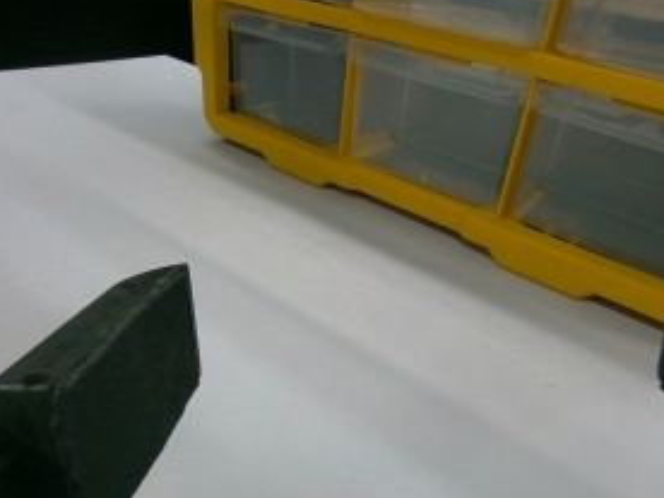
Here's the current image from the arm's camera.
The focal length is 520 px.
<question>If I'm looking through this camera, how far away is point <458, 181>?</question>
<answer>~318 mm</answer>
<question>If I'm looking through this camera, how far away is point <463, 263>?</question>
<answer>~303 mm</answer>
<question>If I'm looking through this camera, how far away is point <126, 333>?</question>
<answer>~75 mm</answer>
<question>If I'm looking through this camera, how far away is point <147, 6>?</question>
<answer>~1368 mm</answer>
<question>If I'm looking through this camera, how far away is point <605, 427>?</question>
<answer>~202 mm</answer>
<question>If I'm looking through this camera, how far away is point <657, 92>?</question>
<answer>~223 mm</answer>
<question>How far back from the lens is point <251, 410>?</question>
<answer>~202 mm</answer>
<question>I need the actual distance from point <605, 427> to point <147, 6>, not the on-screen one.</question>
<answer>~1469 mm</answer>
